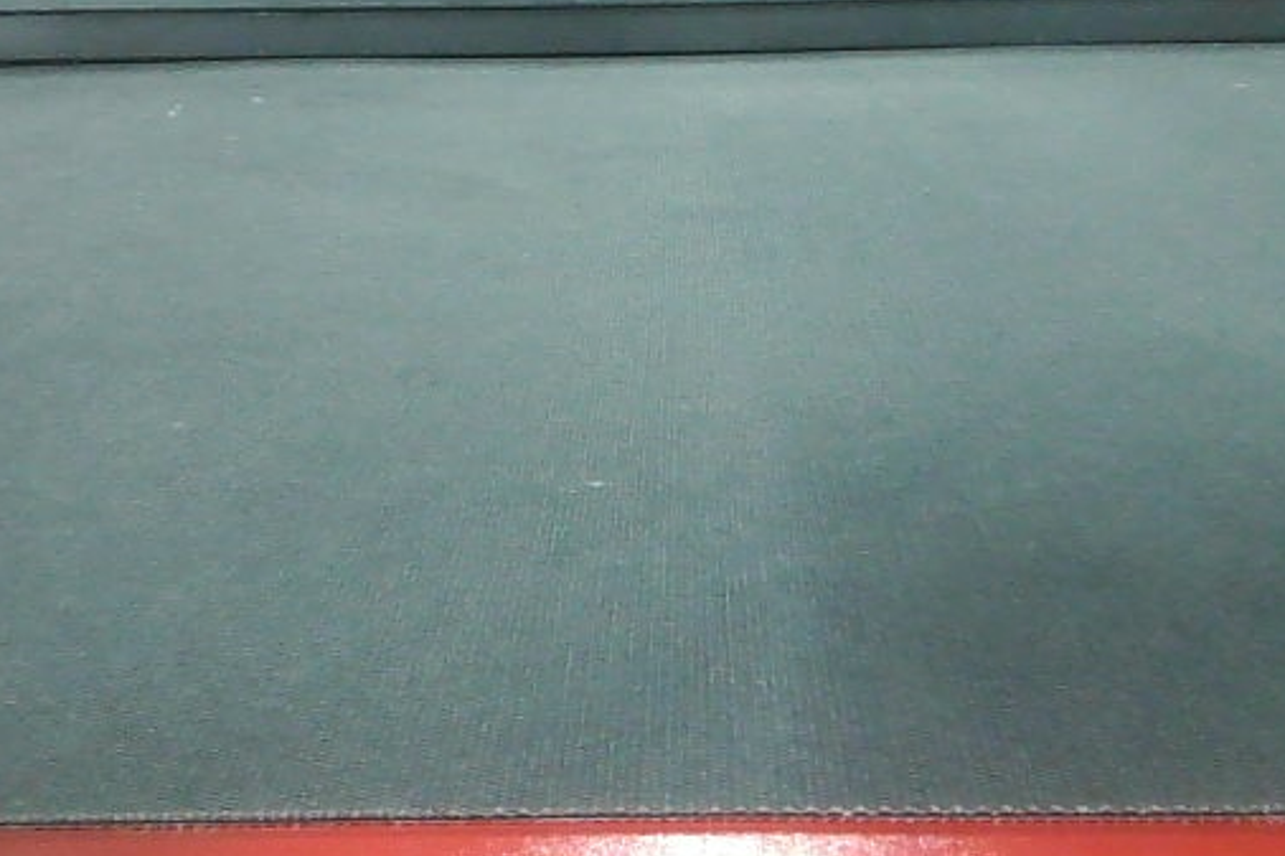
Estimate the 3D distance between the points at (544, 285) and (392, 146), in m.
0.273
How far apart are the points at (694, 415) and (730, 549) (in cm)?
9.2
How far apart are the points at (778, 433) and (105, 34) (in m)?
0.918
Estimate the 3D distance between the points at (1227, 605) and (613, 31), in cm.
86.3
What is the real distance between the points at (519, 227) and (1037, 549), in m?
0.378
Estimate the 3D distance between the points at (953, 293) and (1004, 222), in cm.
11.1
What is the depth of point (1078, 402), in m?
0.432
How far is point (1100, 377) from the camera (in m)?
0.454
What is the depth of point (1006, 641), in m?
0.308
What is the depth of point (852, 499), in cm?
37.4
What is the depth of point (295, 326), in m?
0.522
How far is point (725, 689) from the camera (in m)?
0.292
